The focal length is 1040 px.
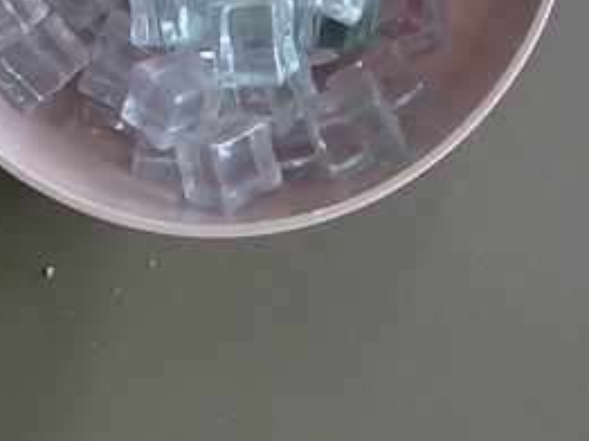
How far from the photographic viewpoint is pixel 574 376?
0.399 metres

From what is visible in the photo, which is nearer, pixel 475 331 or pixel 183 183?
pixel 183 183

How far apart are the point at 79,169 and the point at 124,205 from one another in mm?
29

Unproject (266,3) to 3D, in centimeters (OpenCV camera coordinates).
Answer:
(-0.8, -6.2, 29.3)

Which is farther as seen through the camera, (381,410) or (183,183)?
(381,410)

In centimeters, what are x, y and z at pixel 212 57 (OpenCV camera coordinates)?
(-2.4, -4.7, 29.8)

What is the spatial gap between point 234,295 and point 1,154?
0.426 feet

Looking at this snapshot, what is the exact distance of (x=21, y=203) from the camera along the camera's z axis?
37.9cm

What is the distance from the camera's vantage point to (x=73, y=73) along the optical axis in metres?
0.324

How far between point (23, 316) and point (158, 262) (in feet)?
0.175

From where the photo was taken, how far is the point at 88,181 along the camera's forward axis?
306 mm

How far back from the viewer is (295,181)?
1.036 feet

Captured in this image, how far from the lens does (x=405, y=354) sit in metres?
0.394

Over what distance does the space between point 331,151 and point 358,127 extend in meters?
0.011

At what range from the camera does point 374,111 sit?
1.009ft

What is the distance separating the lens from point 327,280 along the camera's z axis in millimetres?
390

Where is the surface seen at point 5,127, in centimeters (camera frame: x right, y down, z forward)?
(-8.6, -2.7, 30.3)

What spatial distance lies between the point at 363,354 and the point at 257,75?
0.445 ft

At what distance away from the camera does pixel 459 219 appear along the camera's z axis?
0.392m

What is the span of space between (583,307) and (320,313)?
96 mm
